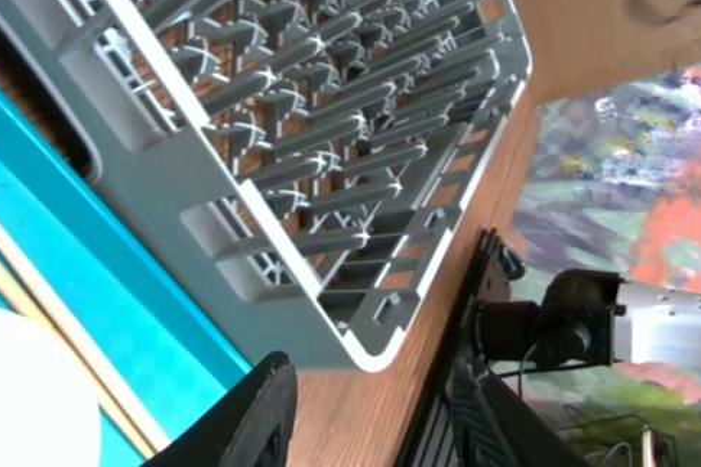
(1) Advance the TCP 9 centimeters along its approach direction: would it remain short of the teal tray at 179,365? (yes/no)
Solution: Yes
(2) What direction, left or right, puts the gripper in line with the teal tray at 179,365?
Solution: Left
